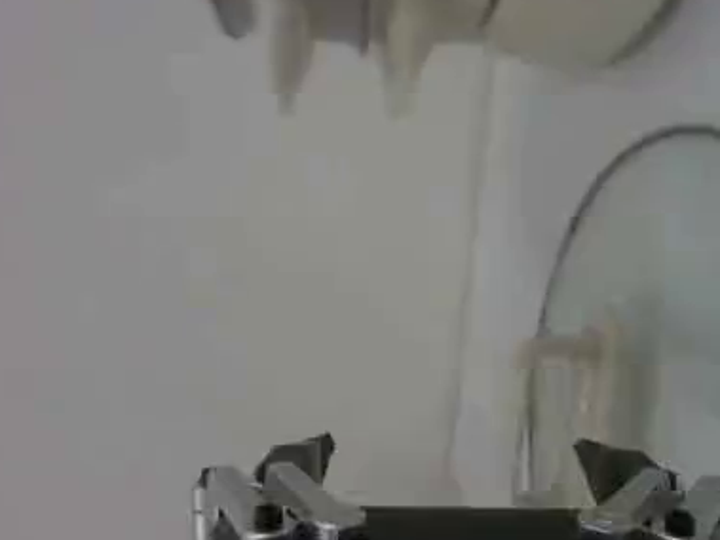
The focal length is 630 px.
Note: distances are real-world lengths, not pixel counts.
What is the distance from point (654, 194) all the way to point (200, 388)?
21.12 inches

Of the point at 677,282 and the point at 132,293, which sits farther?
the point at 132,293

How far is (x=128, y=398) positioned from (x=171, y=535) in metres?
0.170

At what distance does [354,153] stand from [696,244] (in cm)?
43.7

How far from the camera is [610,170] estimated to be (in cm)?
34.9

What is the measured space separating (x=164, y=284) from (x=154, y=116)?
0.554 ft

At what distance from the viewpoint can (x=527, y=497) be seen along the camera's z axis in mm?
456

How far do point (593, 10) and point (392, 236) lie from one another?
1.320ft

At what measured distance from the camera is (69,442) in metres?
0.705

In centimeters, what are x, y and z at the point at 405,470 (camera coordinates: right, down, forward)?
(5.4, 23.3, 71.9)

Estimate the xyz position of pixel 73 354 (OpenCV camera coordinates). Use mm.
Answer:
(-299, 90, 689)

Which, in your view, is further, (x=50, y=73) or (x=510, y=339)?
(x=50, y=73)

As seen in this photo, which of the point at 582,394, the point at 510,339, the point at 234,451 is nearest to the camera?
the point at 582,394

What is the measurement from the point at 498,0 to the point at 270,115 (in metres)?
0.394

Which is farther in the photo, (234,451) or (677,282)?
(234,451)

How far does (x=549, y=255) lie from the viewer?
1.457ft

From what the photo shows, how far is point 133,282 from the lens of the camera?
0.677 m

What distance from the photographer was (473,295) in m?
0.654

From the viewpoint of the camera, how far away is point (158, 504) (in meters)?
0.720

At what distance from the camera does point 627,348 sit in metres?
0.320

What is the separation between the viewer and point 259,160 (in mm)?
659

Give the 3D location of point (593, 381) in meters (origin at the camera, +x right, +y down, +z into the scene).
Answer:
(0.133, 0.063, 0.341)

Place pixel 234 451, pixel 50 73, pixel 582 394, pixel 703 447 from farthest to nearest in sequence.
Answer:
pixel 234 451
pixel 50 73
pixel 582 394
pixel 703 447
